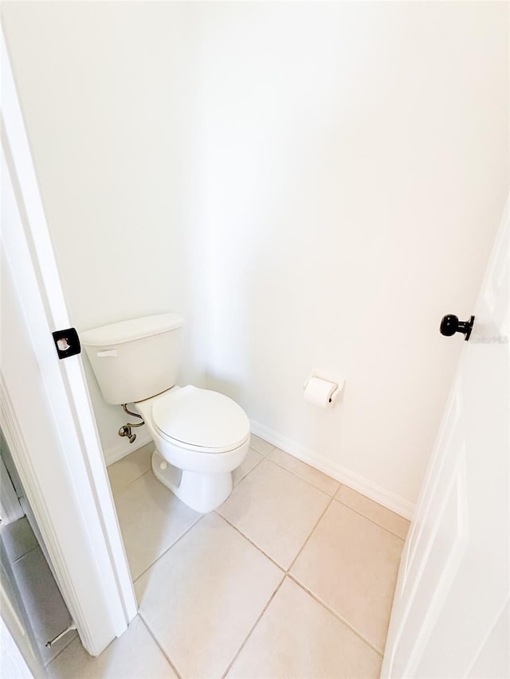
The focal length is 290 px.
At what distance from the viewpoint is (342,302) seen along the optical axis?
1.23 meters

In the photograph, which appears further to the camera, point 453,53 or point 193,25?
point 193,25

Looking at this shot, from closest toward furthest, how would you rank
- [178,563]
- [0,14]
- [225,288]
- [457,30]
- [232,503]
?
[0,14]
[457,30]
[178,563]
[232,503]
[225,288]

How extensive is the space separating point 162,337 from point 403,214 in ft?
3.54

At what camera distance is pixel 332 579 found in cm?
107

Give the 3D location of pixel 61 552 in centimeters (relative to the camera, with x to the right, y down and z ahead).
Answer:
(-45, 50, 69)

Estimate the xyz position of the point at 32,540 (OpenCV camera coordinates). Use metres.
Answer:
(-0.87, 0.79, 1.15)

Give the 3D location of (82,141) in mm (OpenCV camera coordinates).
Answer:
(-640, -736, 1090)

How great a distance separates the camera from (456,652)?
354 millimetres

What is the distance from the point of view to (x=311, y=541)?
3.91ft

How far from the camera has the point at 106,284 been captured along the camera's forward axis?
1.28 meters

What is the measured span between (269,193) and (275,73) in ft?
1.36

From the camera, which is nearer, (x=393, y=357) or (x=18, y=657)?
(x=18, y=657)

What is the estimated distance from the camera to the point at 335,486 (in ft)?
4.74

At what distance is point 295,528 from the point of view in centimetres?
124

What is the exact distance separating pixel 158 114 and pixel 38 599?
6.14ft

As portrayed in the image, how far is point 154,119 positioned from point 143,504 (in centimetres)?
169

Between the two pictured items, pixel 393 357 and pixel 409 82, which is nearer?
pixel 409 82

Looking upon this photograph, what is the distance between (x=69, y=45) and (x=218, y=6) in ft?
2.02

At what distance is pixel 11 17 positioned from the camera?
0.87 metres

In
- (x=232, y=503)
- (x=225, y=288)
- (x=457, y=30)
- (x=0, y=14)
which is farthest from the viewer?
(x=225, y=288)

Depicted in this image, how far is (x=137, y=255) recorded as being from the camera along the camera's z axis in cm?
134

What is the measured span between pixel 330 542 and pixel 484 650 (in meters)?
1.04
